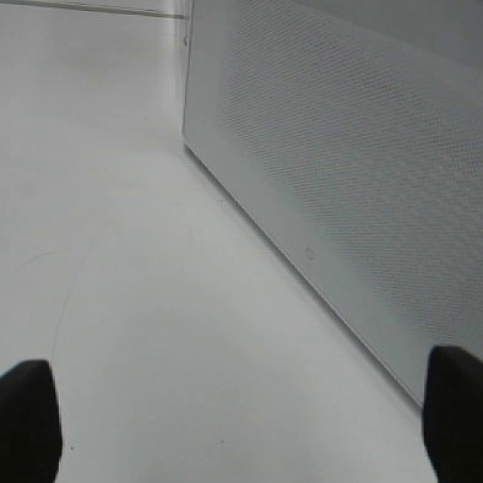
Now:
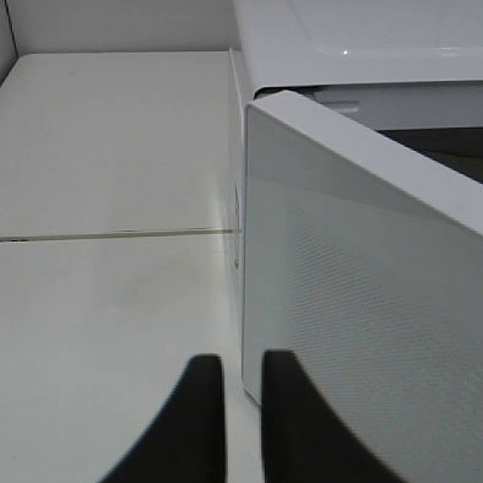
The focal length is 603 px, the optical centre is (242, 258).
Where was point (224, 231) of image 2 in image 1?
[176, 16]
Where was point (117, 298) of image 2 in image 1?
[67, 62]
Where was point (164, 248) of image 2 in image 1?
[116, 24]
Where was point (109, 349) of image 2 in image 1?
[59, 103]
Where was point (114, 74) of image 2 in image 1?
out of view
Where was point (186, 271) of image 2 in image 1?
[137, 47]
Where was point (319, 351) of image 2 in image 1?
[251, 84]
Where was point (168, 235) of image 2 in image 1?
[121, 14]
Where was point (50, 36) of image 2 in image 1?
out of view
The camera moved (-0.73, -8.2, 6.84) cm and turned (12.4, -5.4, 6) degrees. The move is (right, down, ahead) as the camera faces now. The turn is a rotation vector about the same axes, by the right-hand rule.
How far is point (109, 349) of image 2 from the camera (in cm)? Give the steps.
Same point in image 1: (59, 103)
Lens distortion: small
With the camera's turn undone = (59, 103) rotated by (-12.4, 5.4, -6) degrees = (116, 255)
Parallax in y = 255 - 349 = -94 px
Pixels from centre = 255 - 258 = -3 px
Depth = (focal length * move down - pixels from centre * move ahead) / parallax = (603 * (-8.2) - (-3) * 6.84) / (-94) = (-4944.6 - (-20.52)) / (-94) = -4924.08 / (-94) = 52.4 cm
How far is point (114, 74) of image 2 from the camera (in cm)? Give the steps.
Same point in image 1: out of view, so can't triangulate
Estimated depth ~ 105.8 cm
